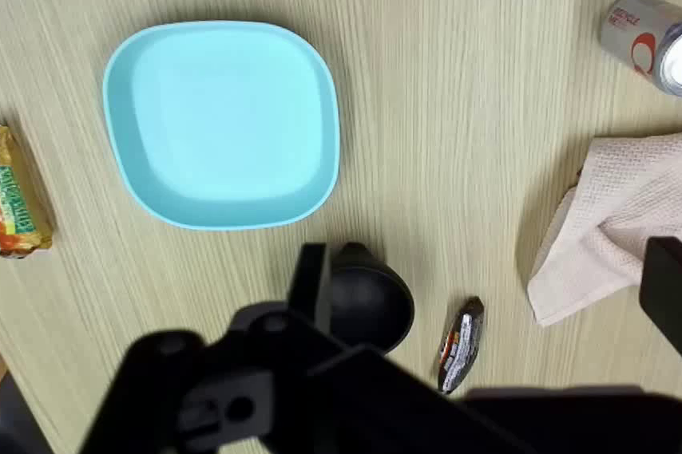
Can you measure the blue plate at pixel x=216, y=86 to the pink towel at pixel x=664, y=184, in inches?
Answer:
My estimate is 16.8 inches.
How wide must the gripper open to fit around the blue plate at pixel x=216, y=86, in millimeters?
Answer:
Probably around 186 millimeters.
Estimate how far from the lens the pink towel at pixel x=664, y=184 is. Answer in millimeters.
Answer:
Maybe 564 millimeters.
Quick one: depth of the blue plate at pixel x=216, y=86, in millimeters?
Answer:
492 millimeters.
